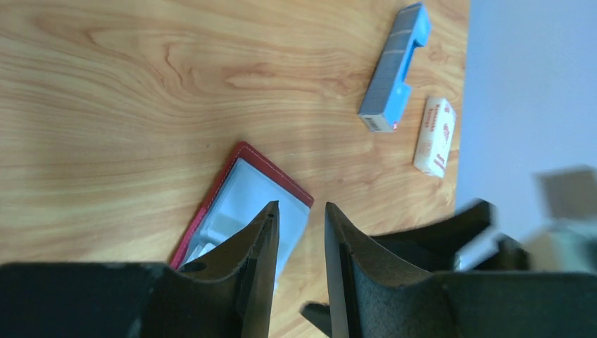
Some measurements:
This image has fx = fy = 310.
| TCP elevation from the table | 9.5 centimetres |
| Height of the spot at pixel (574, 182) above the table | 19.3 centimetres |
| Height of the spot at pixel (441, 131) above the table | 2.8 centimetres |
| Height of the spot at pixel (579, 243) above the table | 19.7 centimetres |
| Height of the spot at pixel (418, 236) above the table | 11.3 centimetres |
